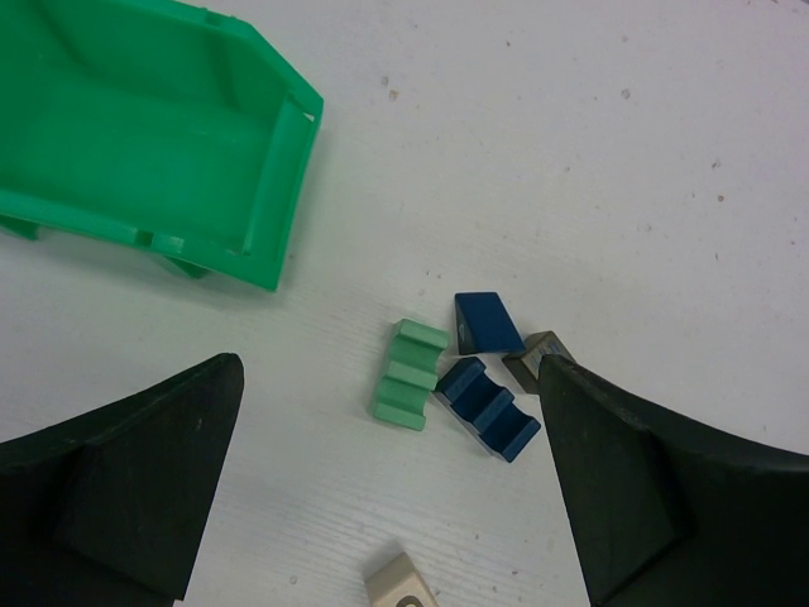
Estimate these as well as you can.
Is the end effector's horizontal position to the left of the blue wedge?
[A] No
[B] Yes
[B] Yes
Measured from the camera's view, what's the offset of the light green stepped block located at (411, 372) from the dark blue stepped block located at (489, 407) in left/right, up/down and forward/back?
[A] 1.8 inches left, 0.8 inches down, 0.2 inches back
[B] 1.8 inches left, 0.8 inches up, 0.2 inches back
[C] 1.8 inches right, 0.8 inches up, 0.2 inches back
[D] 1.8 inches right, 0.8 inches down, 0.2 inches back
[B] 1.8 inches left, 0.8 inches up, 0.2 inches back
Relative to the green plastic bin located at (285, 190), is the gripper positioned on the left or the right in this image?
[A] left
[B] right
[B] right
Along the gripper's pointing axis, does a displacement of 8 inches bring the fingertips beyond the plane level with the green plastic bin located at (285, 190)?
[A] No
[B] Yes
[B] Yes
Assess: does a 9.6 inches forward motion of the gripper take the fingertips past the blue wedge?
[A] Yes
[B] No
[A] Yes
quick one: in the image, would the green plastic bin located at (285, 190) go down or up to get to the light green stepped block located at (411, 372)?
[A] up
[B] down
[B] down
